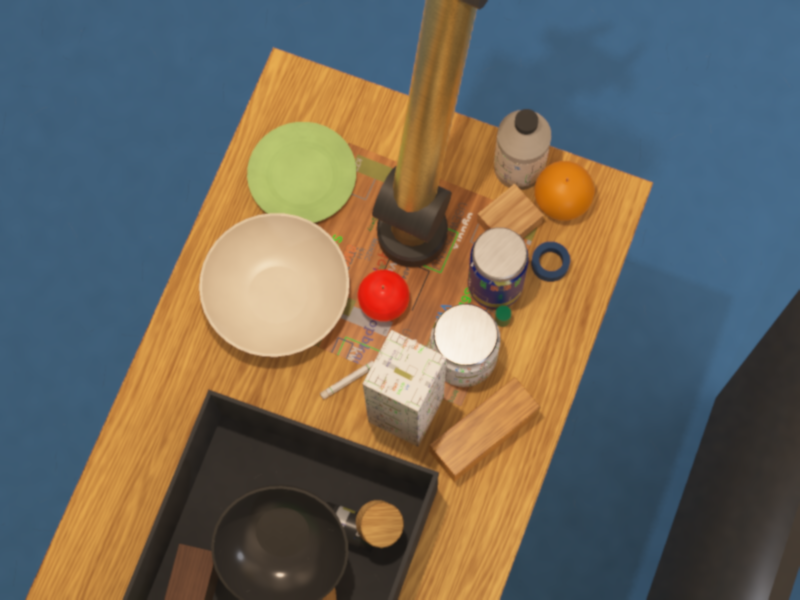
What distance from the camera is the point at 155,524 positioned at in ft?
6.387

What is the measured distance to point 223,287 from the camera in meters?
2.137

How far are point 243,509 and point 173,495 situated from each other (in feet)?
0.290

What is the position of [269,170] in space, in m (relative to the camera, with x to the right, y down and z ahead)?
(-0.176, -0.174, 2.193)

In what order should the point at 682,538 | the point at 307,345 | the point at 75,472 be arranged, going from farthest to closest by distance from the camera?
1. the point at 75,472
2. the point at 682,538
3. the point at 307,345

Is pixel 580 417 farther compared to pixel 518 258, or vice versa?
pixel 580 417

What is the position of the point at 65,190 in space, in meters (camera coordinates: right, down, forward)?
(-0.655, -0.214, 3.189)

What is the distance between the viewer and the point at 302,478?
6.820 feet

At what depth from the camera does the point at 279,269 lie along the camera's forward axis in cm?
215.6

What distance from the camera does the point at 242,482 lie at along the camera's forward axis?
2.078 m

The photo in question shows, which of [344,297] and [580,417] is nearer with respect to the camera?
[344,297]

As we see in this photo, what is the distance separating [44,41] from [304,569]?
65.10 inches

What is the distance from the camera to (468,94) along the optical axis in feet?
10.619

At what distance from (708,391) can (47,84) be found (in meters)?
1.432

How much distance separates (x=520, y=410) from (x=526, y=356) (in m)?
0.094

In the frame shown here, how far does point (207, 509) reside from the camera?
2.069 m

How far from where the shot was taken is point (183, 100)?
10.631 ft
